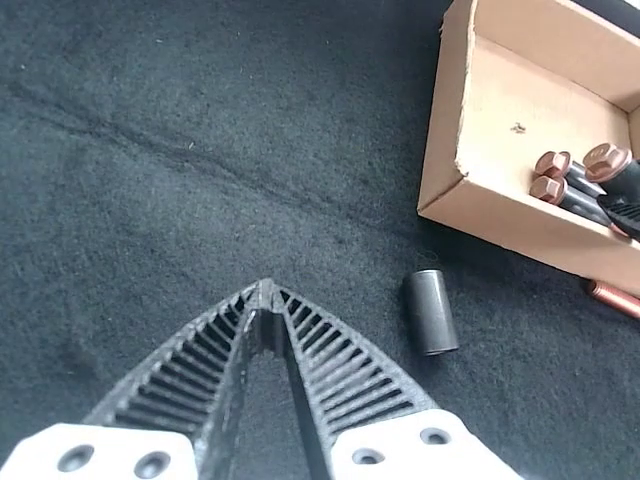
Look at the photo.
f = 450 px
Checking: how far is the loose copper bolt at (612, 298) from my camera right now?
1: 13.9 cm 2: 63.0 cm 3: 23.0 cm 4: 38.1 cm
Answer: 3: 23.0 cm
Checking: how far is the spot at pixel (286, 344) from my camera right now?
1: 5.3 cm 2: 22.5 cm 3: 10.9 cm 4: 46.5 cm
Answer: 3: 10.9 cm
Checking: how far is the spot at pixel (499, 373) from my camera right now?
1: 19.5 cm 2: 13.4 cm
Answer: 1: 19.5 cm
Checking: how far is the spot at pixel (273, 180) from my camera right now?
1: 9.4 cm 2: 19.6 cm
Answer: 2: 19.6 cm
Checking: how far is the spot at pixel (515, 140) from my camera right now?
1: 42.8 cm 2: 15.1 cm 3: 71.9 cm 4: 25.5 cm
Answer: 4: 25.5 cm
